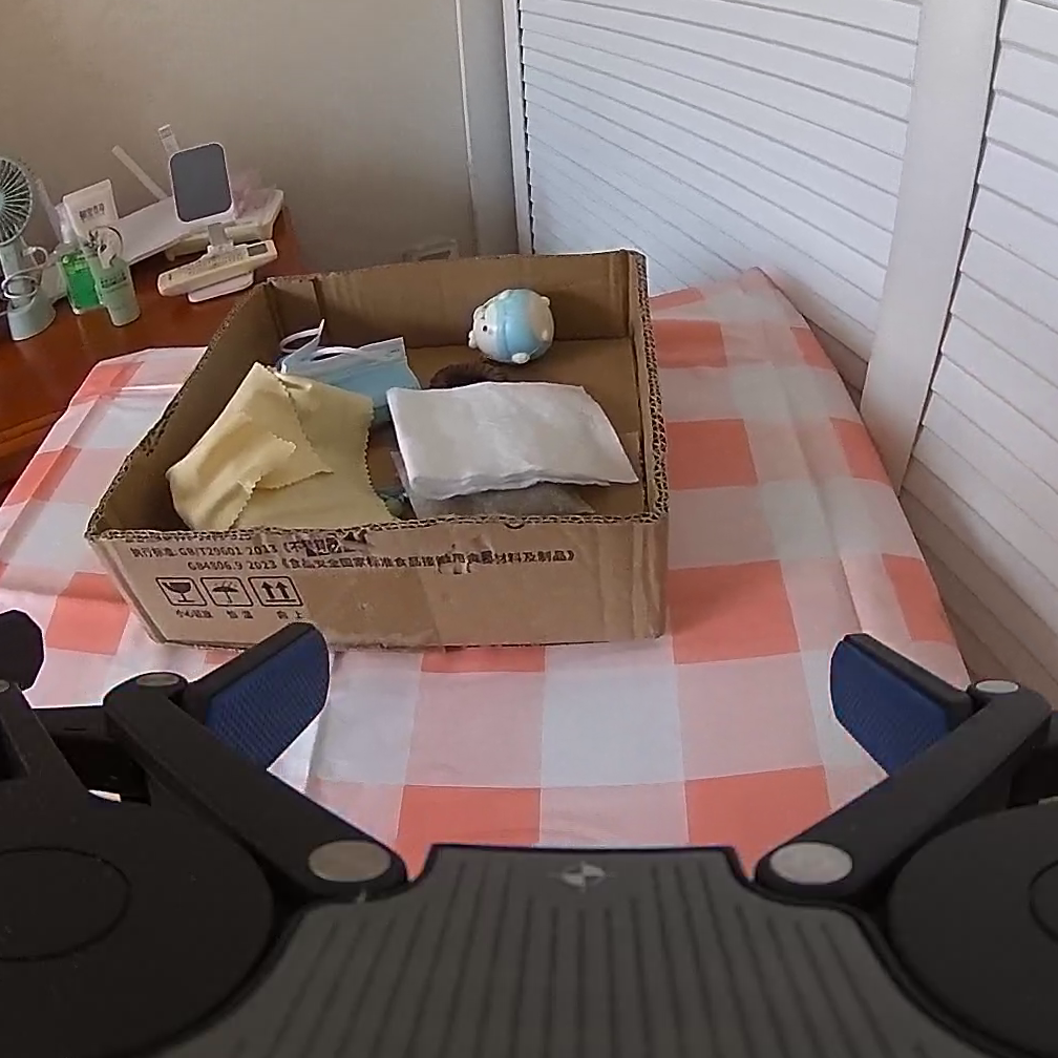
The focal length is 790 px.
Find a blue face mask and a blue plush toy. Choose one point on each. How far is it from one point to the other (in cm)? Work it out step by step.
Blue face mask: pixel (378, 366), depth ≈ 43.8 cm
Blue plush toy: pixel (512, 329), depth ≈ 46.1 cm
Difference across the image ≈ 7.9 cm
Depth difference = 46.1 − 43.8 = 2.3 cm
Distance = √(difference across the image² + depth difference²) = √(7.9² + 2.3²) = 8.2 cm
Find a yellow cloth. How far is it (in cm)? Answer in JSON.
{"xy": [279, 461], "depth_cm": 34.4}
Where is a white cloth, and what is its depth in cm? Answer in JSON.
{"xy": [478, 438], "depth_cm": 38.7}
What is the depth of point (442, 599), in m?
0.312
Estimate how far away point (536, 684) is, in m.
0.323
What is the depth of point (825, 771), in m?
0.279
